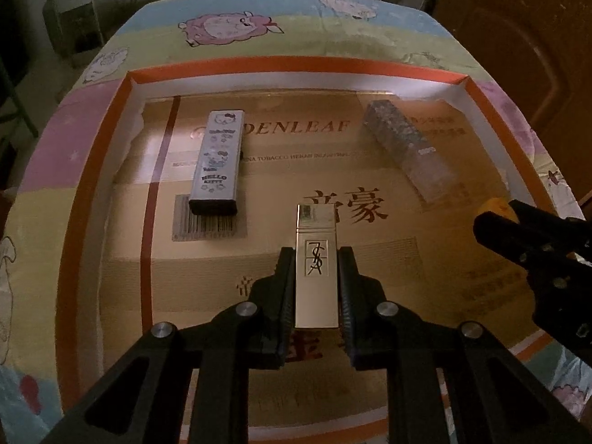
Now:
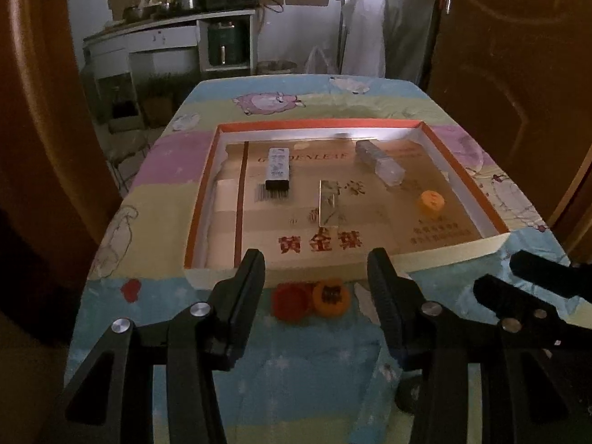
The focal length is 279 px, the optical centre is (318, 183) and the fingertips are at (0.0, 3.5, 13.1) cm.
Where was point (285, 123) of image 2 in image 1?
[245, 62]
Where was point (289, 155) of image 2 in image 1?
[243, 127]
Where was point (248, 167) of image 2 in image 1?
[169, 156]
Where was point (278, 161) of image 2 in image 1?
[221, 146]
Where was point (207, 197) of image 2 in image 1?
[95, 222]
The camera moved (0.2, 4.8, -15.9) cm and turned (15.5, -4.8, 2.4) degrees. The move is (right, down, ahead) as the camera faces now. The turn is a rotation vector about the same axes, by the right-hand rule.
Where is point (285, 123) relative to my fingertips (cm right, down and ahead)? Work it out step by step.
In image 1: (245, 62)
Lens distortion: too large to triangulate
Depth by eye ≈ 36.8 cm
Right of the camera ≈ -4.4 cm
Down from the camera ≈ -8.1 cm
Offset = (right, down, depth) − fingertips = (-4.4, -8.1, 36.8) − (0.0, 3.5, 13.1) = (-4.4, -11.6, 23.7) cm
Is that point where the fingertips would close? no
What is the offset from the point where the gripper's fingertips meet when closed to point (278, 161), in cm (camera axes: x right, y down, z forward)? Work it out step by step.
In image 1: (221, 146)
Lens distortion: small
Corrected for the turn = (221, 146) rotated by (-15.5, 4.8, -2.4) degrees = (247, 225)
Parallax in y = 225 − 161 = 64 px
Pixels from centre = 225 − 183 = 42 px
Depth = (focal length × move down − pixels from centre × move ahead) ÷ parallax = (279 × 4.8 − 42 × (-15.9)) ÷ 64 = (1339.2 − (-667.8)) ÷ 64 = 2007 ÷ 64 = 31.4 cm
Right of the camera = (x − centre x) × depth ÷ focal length = (278 − 318) × 31.4 ÷ 279 = -4.5 cm
Down from the camera = (y − centre y) × depth ÷ focal length = (161 − 183) × 31.4 ÷ 279 = -2.5 cm
Offset = (right, down, depth) − fingertips = (-4.5, -2.5, 31.4) − (0.0, 3.5, 13.1) = (-4.5, -6.0, 18.3) cm
Is that point where the fingertips would close? no
